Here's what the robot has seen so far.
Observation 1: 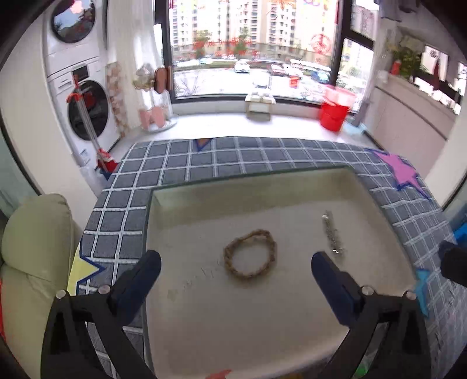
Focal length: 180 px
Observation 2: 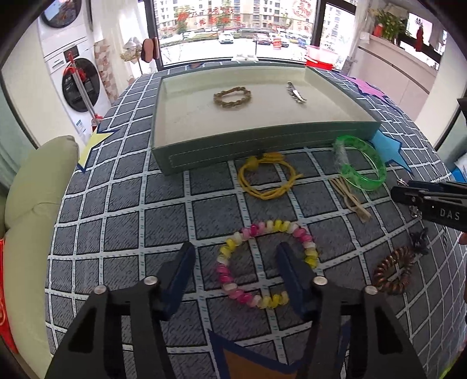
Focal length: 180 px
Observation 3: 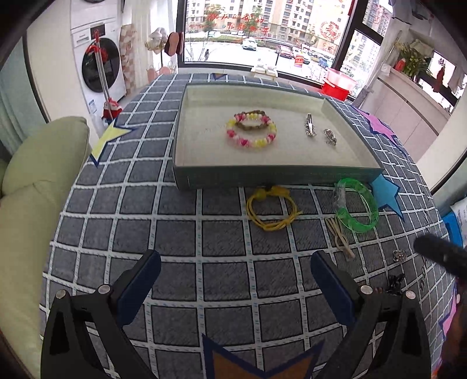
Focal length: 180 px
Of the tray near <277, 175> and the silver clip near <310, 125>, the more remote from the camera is the silver clip.
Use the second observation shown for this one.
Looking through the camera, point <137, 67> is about 1.21 meters away.
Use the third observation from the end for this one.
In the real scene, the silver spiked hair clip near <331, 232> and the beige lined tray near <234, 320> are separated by 0.18 meters, point to point.
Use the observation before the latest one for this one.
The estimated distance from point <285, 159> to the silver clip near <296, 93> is 0.15 meters.
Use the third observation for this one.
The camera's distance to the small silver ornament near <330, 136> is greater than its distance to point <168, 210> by 0.10 meters.
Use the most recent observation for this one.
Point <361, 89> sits 1.41 meters from the camera.
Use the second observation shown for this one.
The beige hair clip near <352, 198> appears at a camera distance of 0.15 meters.
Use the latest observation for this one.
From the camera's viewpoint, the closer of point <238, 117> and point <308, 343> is point <308, 343>.
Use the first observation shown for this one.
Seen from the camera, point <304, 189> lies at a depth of 0.27 meters.
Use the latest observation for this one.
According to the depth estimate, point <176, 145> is 0.17 meters from the camera.
